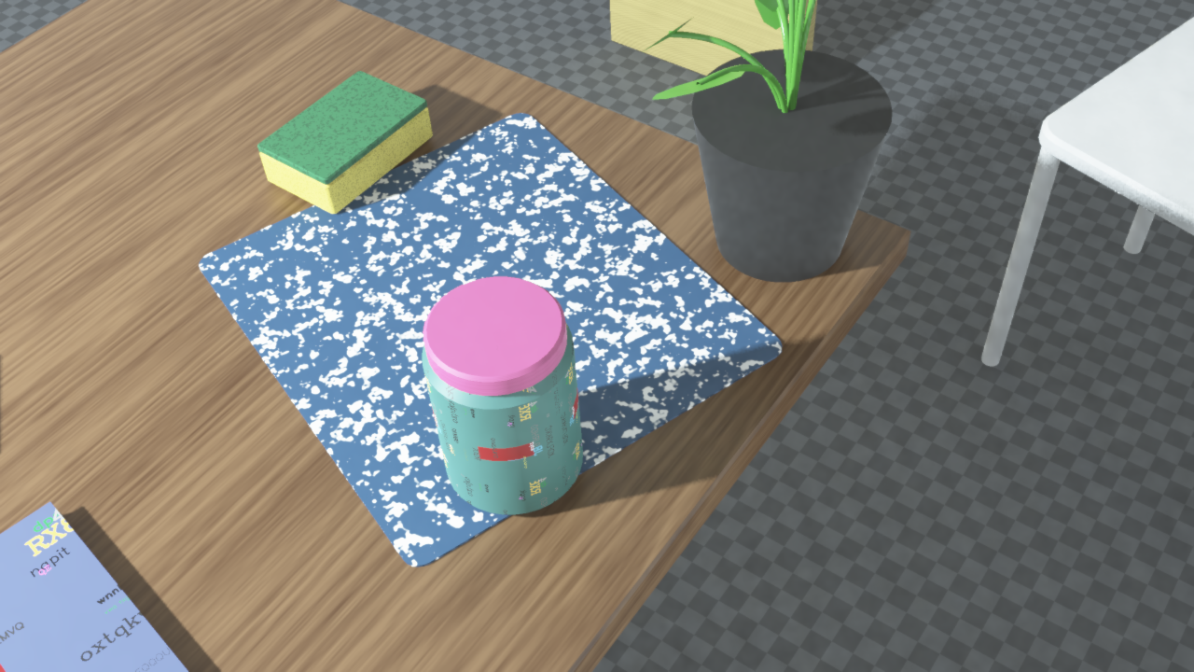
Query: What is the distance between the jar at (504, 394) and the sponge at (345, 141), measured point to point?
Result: roughly 344 millimetres
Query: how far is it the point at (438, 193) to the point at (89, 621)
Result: roughly 388 millimetres
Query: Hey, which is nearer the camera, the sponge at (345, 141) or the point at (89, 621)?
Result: the point at (89, 621)
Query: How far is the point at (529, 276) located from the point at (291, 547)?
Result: roughly 249 millimetres
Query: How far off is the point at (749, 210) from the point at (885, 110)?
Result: roughly 105 millimetres
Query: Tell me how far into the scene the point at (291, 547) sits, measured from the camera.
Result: roughly 712 millimetres
